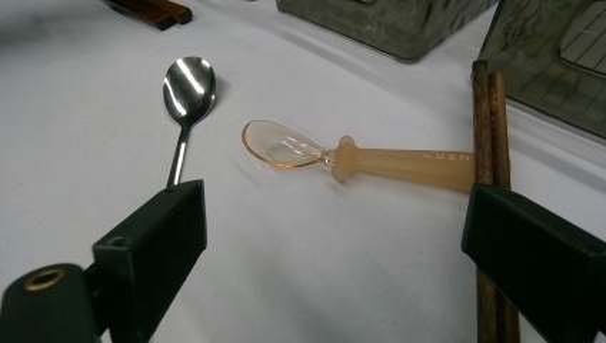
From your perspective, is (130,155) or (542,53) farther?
(130,155)

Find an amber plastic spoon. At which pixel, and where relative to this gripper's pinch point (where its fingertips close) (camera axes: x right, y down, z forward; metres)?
(358,159), offset (0.019, -0.013, 0.045)

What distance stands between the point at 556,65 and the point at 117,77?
0.29 meters

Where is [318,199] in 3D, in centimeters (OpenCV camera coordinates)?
(0.8, 1.4, 15.5)

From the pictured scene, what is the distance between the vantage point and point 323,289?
0.419 ft

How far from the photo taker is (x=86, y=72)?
25.7 centimetres

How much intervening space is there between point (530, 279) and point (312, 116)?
14.3 cm

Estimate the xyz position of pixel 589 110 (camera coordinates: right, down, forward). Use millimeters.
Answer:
(142, -30, 153)

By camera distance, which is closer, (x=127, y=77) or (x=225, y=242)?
(x=225, y=242)

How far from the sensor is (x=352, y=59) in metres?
0.23

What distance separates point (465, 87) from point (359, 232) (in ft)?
0.40

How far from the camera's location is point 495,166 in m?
0.13

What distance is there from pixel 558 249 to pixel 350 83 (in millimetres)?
163

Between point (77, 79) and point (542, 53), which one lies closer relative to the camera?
point (542, 53)

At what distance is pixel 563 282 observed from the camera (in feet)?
0.21

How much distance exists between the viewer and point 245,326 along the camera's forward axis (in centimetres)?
12.2

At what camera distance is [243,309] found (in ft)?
0.41

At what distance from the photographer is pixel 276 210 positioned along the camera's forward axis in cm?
15.3
